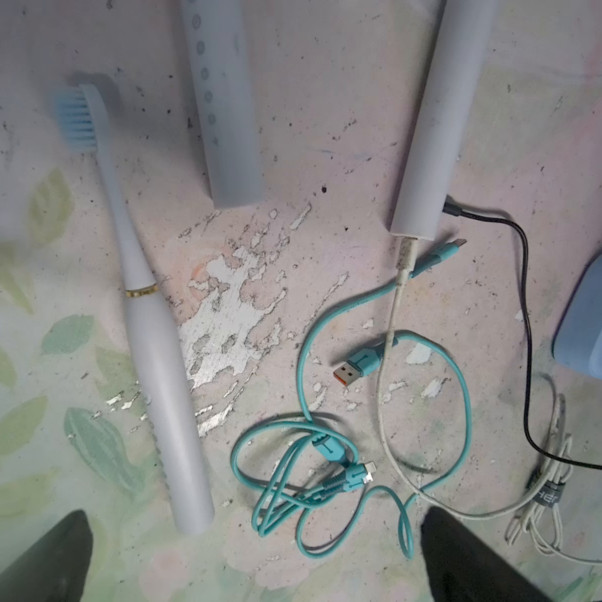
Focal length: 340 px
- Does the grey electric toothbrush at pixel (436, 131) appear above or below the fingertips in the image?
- above
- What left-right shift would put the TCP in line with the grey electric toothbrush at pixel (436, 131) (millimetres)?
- 93 millimetres right
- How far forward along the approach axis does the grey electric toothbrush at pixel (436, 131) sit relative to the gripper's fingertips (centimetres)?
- 13.5 centimetres
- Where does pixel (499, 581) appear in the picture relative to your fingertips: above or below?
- below
